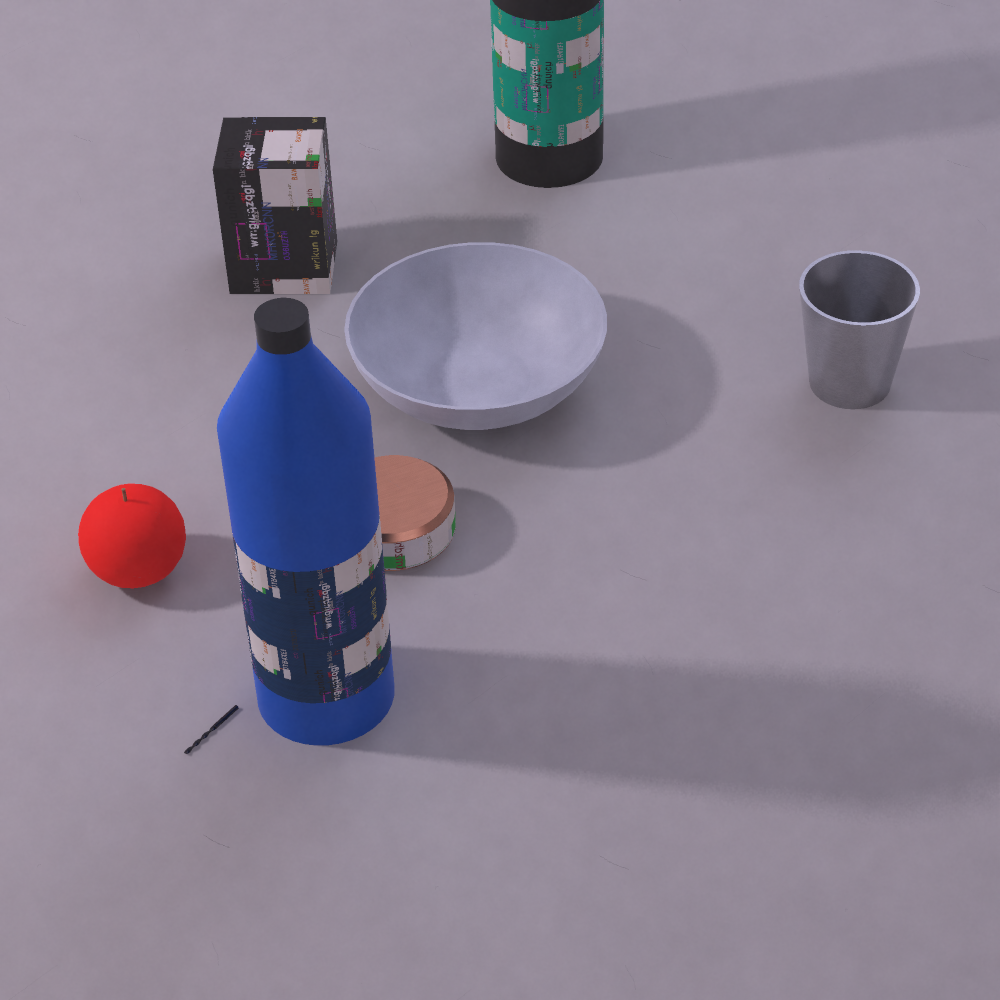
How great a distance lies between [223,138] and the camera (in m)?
1.741

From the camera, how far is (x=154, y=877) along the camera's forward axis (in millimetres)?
1396

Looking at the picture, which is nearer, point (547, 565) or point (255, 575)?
point (255, 575)

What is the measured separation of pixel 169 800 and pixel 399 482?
0.922 ft

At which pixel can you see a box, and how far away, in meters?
(276, 205), 1.735 meters

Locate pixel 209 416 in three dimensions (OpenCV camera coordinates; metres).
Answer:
(-0.210, -0.060, 1.694)

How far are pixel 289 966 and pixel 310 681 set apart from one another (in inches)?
6.93

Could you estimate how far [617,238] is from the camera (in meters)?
1.833

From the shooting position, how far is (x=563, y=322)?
1723 mm

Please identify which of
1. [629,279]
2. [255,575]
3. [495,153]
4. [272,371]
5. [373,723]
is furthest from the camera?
[495,153]

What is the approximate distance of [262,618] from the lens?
55.16 inches

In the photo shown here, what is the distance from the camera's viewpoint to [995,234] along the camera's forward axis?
5.983 feet

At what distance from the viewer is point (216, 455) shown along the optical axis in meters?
1.664

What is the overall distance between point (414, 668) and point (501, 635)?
2.46 inches

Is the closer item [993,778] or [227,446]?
[227,446]

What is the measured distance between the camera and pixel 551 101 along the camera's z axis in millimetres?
1826

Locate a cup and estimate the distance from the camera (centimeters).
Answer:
(855,348), 163.0 centimeters

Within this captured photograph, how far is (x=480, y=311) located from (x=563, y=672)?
354 millimetres

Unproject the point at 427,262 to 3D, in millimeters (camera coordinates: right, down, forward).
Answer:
(-54, -176, 1737)
